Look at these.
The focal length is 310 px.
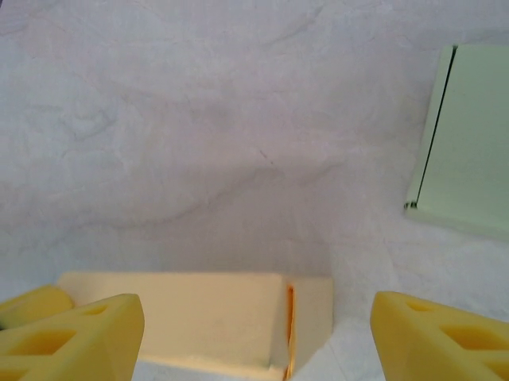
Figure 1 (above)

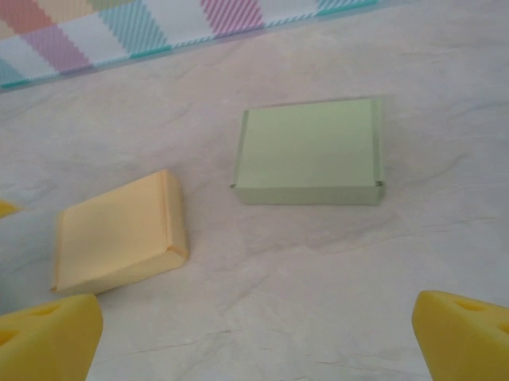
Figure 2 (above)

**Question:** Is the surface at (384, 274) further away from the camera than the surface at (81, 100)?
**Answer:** no

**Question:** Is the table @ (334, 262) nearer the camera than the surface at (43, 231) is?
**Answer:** yes

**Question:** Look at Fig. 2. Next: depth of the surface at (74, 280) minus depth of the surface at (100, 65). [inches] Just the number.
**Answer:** -10.0

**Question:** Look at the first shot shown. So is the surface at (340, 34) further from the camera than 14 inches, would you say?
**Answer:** no

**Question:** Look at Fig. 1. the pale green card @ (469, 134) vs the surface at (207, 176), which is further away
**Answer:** surface at (207, 176)

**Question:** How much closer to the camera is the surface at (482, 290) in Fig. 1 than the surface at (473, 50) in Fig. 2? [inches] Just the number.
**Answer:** 6.6

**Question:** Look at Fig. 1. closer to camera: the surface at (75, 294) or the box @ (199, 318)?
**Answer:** box @ (199, 318)

